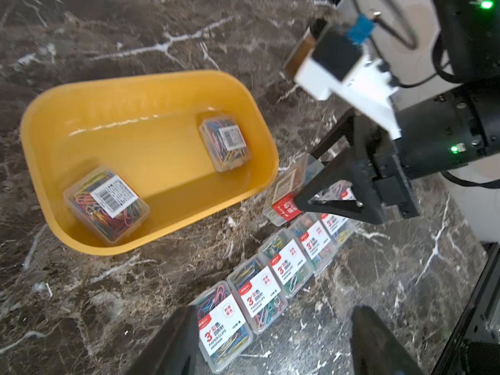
1. What side-to-side motion aligns the claw with the shallow yellow plastic storage box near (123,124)? Use a full sentence.
The horizontal offset in the image from the tool tip to the shallow yellow plastic storage box is 0.184 metres to the left.
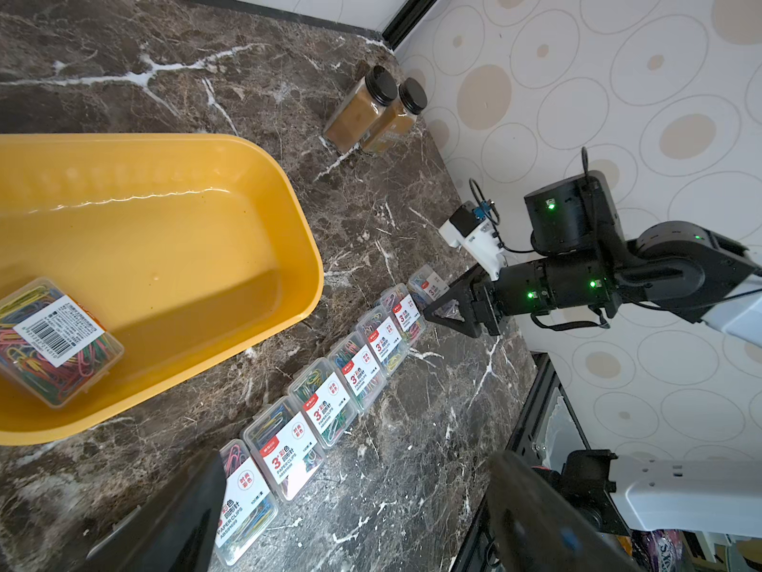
2. What side-to-side motion aligns the claw with the shallow yellow plastic tub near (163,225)? Use a full sentence.
The horizontal offset in the image from the tool tip to the shallow yellow plastic tub is 0.167 metres to the left.
